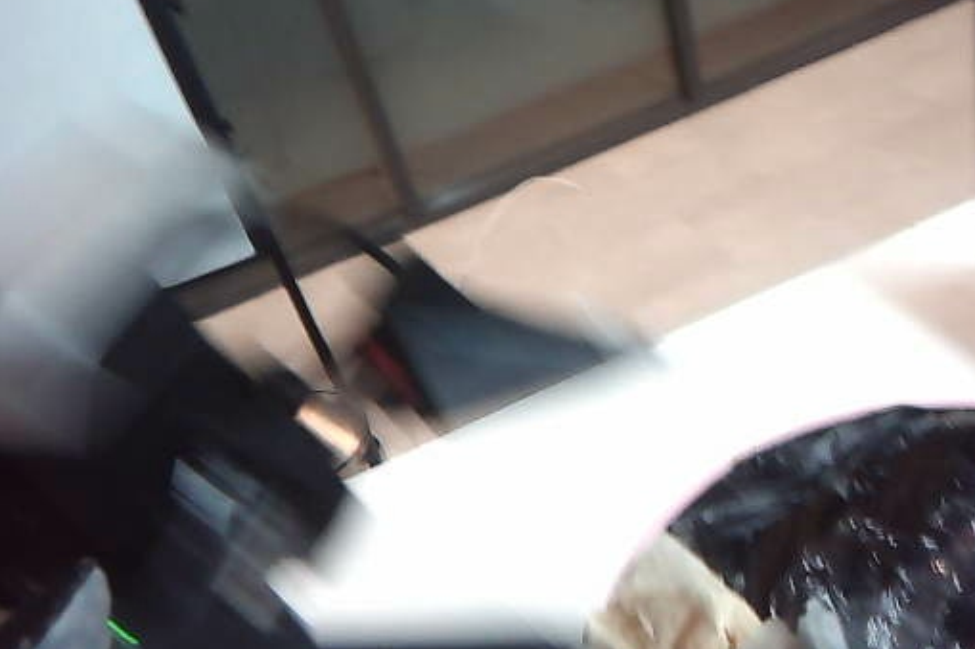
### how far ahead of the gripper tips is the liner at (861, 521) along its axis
166 millimetres.

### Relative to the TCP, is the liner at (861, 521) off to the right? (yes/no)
Yes.

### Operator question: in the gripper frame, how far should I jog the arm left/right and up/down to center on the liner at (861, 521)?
131 millimetres right and 180 millimetres down.

